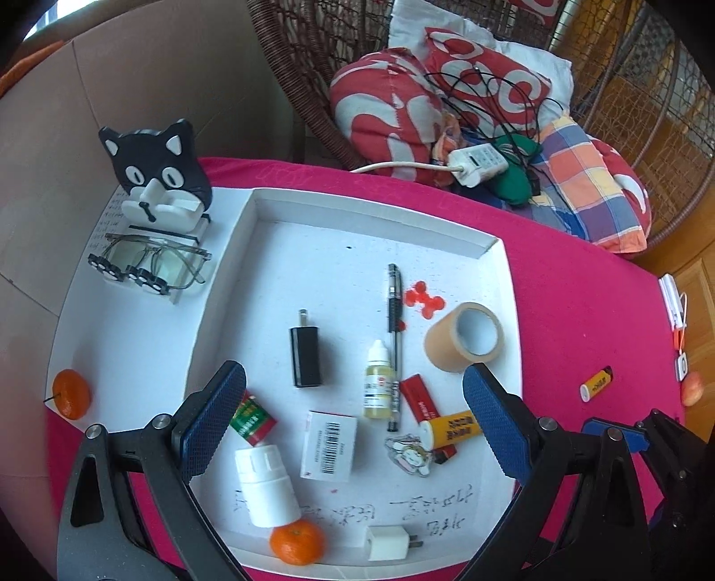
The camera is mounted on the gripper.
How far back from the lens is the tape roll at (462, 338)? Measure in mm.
About 198 mm

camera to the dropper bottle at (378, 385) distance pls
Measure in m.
About 0.196 m

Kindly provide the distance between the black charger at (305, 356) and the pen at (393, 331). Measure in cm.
About 8.0 cm

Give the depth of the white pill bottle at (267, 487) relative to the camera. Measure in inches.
About 5.4 in

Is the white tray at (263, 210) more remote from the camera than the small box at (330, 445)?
Yes

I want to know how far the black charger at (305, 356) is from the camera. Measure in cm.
About 18.7 cm

